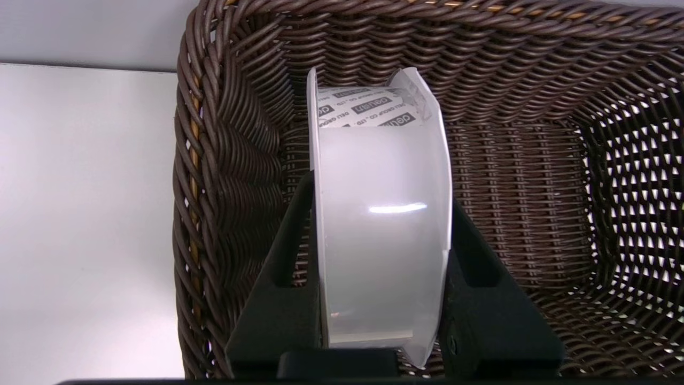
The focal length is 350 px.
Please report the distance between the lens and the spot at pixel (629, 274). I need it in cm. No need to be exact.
Roughly 24 cm.
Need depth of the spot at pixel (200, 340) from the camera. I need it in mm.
126 mm or so.
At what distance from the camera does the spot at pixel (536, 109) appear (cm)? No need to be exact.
It's roughly 25 cm from the lens.
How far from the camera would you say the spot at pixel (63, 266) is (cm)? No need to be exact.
Somewhere near 22 cm.
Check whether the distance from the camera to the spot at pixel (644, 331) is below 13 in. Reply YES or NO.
YES
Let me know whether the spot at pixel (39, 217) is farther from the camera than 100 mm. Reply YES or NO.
YES
